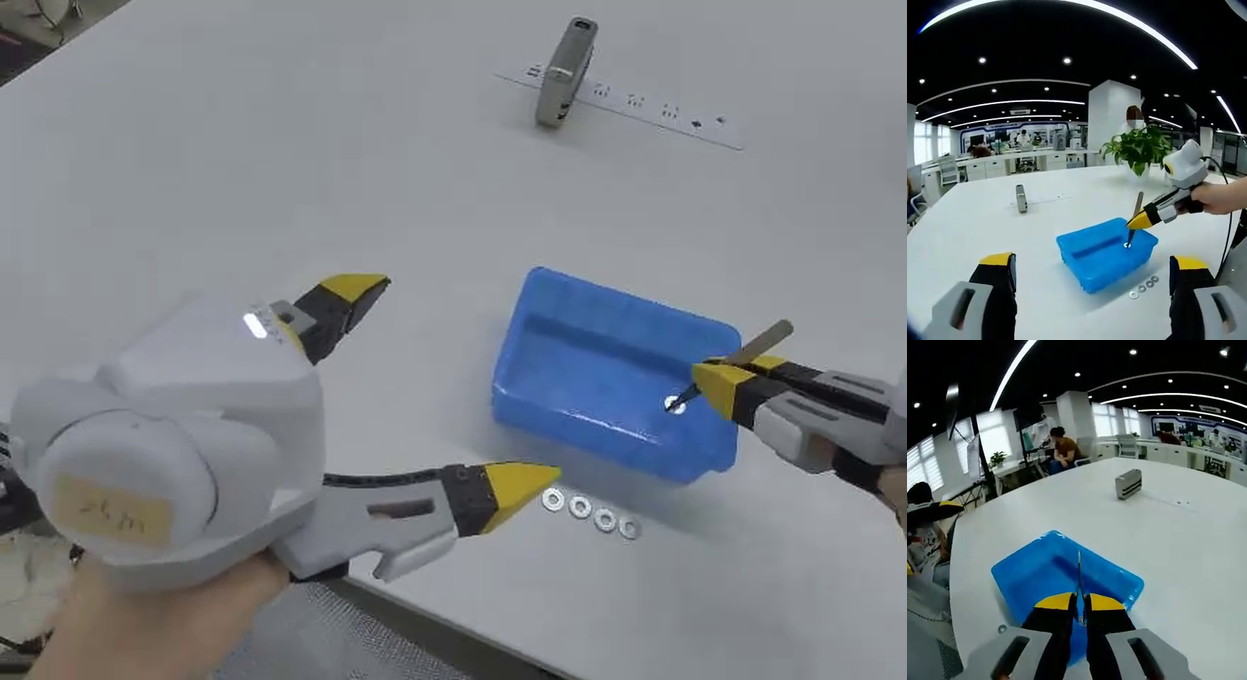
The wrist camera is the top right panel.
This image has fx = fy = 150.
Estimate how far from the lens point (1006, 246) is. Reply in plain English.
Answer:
Estimated at 29.7 cm.
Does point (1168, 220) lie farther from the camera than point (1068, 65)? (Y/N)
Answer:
N
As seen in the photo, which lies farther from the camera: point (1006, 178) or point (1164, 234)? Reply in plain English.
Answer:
Point (1006, 178) is farther.
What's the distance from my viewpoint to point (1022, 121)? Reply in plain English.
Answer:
Looks like 519.4 cm.
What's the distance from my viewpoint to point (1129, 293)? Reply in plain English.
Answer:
16.8 cm.
